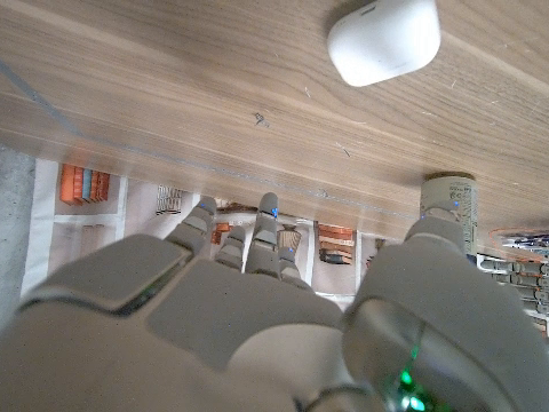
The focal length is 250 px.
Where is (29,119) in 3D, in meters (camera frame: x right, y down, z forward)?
(-0.369, -0.120, 0.415)

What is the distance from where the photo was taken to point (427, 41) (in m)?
0.135

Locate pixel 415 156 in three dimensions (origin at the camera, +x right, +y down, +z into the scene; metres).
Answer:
(0.166, -0.053, 0.289)

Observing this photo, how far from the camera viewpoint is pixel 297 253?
2.443 ft

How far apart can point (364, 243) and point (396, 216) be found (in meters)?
0.268

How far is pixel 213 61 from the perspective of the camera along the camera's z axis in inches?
8.27

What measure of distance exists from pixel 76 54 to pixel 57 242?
1.946 ft

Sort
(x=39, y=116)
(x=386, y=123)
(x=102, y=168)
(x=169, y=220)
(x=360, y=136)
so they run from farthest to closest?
(x=169, y=220) > (x=102, y=168) > (x=39, y=116) > (x=360, y=136) > (x=386, y=123)

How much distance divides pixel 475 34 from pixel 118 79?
0.294m

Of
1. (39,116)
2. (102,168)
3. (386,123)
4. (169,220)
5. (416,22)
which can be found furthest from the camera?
(169,220)

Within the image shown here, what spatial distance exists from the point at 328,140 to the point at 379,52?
0.149 m

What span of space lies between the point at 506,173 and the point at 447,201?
69 mm

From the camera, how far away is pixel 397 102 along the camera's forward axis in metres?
0.211

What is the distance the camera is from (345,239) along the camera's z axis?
0.795 metres

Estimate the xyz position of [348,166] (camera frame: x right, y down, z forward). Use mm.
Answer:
(104, -50, 349)

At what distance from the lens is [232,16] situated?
6.62 inches

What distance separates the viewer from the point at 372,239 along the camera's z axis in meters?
0.818

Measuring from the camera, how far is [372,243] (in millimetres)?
816

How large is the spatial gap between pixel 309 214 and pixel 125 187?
49.0 cm

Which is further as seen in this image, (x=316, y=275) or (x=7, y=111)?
(x=316, y=275)

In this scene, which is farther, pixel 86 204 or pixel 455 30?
pixel 86 204

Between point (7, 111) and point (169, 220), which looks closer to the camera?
point (7, 111)

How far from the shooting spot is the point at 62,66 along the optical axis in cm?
26.2
